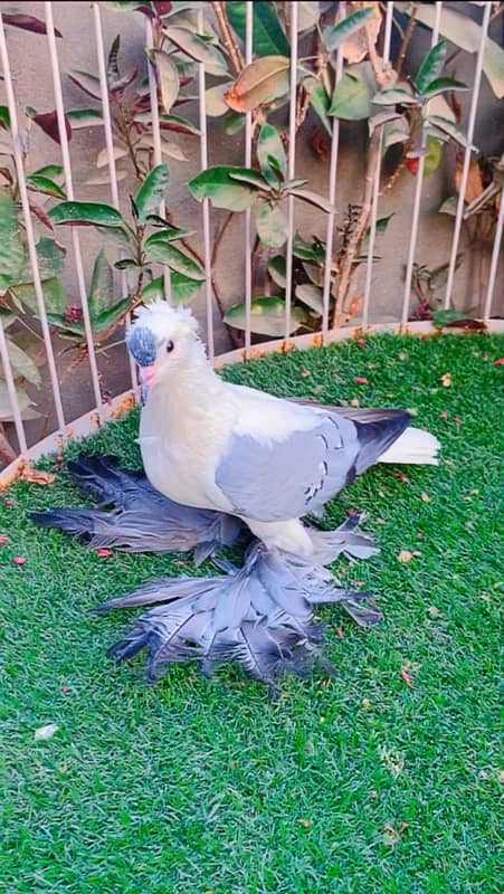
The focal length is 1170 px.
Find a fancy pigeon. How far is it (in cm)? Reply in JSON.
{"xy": [231, 498], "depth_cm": 85.7}
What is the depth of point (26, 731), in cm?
80.5
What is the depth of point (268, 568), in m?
0.899
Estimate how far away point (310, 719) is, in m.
0.816
